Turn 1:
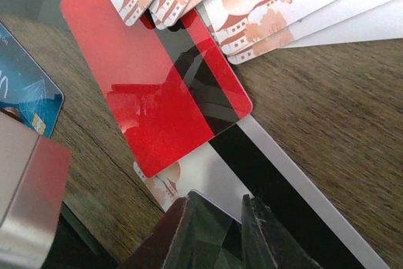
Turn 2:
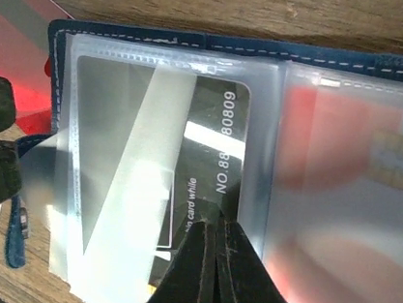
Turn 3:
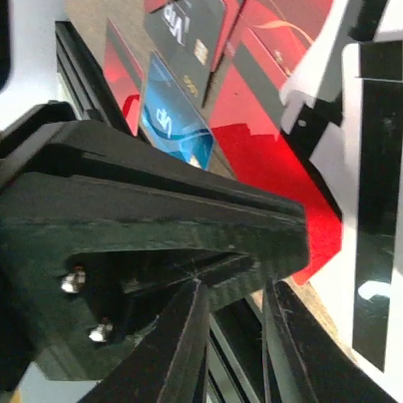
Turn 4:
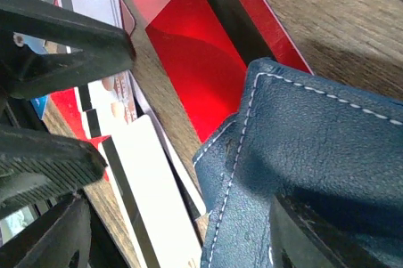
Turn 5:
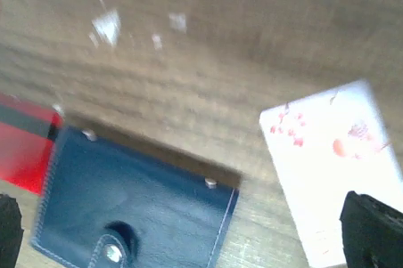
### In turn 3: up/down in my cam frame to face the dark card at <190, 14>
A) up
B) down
A

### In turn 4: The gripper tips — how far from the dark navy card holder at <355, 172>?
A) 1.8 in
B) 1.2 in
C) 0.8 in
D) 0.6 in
A

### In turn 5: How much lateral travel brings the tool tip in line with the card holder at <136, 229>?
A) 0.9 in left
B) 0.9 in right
A

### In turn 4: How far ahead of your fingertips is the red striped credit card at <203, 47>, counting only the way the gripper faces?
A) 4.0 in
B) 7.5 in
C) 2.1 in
C

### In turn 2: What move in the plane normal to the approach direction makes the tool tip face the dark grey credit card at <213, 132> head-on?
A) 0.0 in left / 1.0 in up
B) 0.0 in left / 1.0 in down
A

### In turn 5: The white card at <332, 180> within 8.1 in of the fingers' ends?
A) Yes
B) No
A

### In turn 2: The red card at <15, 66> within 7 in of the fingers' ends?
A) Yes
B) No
A

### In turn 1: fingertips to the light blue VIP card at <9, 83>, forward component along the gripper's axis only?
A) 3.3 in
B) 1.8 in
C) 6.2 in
A

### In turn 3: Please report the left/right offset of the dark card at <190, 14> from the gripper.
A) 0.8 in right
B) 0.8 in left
B

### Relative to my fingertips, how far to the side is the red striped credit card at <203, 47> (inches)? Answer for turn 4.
0.3 in right

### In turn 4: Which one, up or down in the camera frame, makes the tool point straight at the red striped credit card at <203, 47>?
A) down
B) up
B

